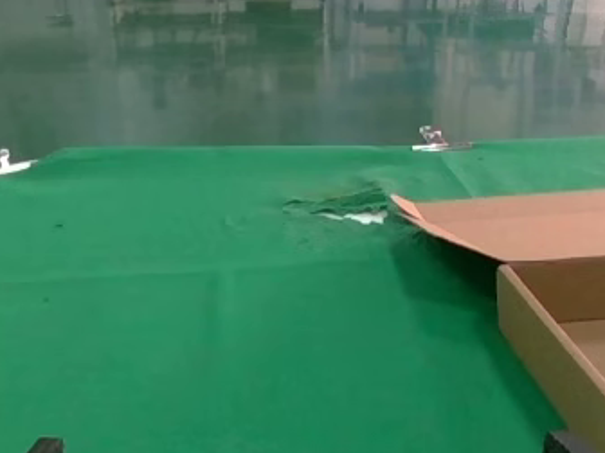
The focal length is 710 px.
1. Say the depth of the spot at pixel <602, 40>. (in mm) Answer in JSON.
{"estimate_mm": 3773}
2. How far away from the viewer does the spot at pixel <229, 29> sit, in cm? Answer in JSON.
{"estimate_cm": 404.2}
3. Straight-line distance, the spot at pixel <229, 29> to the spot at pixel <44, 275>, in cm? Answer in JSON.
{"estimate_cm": 362.7}
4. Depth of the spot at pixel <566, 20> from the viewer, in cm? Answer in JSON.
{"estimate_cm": 412.3}
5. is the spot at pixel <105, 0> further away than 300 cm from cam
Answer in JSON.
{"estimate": true}
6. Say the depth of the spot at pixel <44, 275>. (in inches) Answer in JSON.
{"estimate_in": 24.6}
